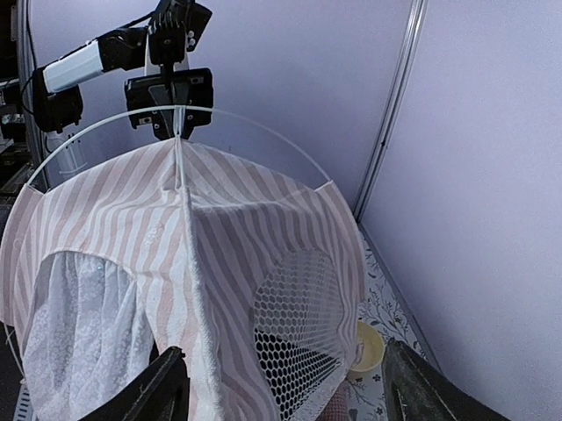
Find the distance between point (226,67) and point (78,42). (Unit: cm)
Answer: about 40 centimeters
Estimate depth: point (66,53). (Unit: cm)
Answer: about 55 centimeters
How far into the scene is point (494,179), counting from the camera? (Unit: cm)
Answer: about 47 centimeters
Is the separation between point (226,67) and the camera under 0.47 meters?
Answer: no
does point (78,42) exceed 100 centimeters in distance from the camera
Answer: no
